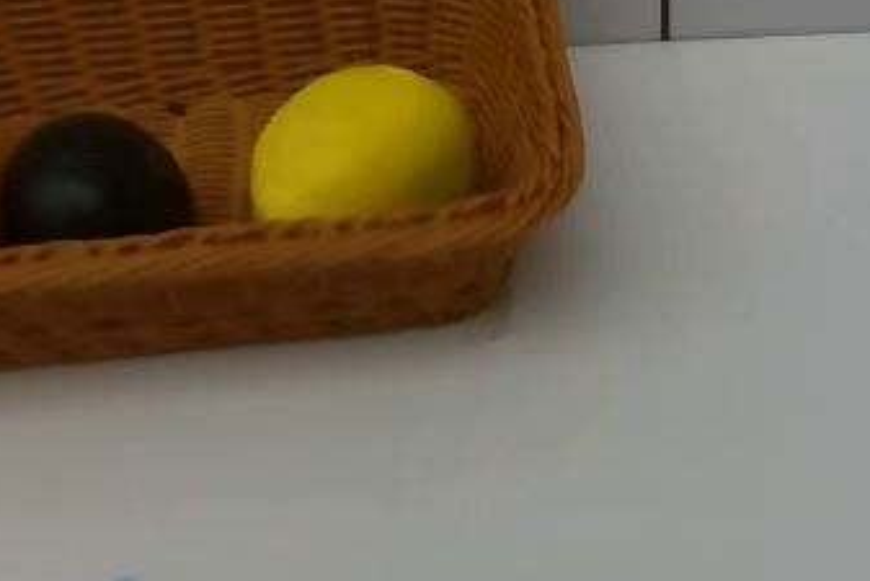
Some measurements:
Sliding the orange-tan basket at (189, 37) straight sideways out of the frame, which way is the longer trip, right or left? Right.
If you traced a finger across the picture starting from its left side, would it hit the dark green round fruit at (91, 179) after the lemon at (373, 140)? No.
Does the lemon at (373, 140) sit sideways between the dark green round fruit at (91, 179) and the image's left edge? No.
